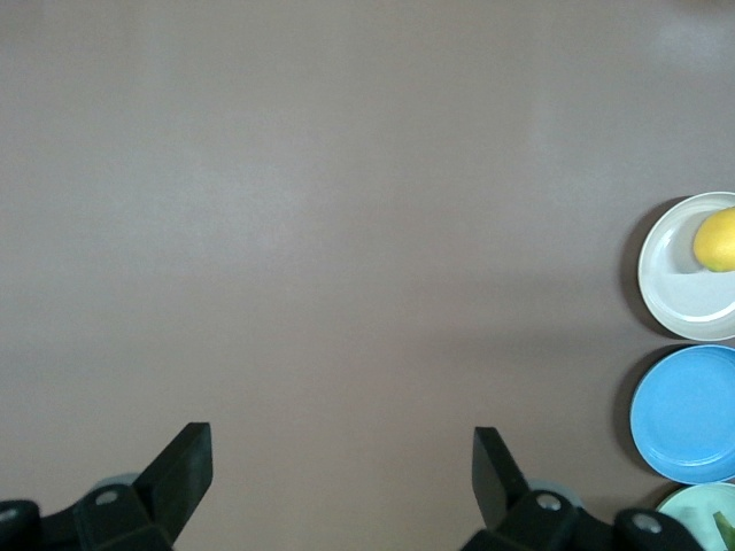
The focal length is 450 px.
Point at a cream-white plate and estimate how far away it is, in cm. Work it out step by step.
Position in the image: (683, 293)
Opposite edges: (686, 199), (686, 338)
Apparent size = 338 - 199 = 139 px
True size ≈ 18.2 cm
Distance = focal length * true size / apparent size = 450 * 18.2 / 139 = 58.9 cm
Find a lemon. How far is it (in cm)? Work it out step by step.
Position in the image: (717, 238)
Opposite edges: (713, 214), (713, 271)
Apparent size = 271 - 214 = 57 px
True size ≈ 7.3 cm
Distance = focal length * true size / apparent size = 450 * 7.3 / 57 = 57.6 cm
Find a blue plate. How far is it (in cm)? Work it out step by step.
Position in the image: (690, 413)
Opposite edges: (682, 349), (682, 482)
Apparent size = 482 - 349 = 133 px
True size ≈ 18.4 cm
Distance = focal length * true size / apparent size = 450 * 18.4 / 133 = 62.3 cm
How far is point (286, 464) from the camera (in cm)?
61.1
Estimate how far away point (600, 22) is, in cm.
56.5
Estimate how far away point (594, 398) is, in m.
0.60
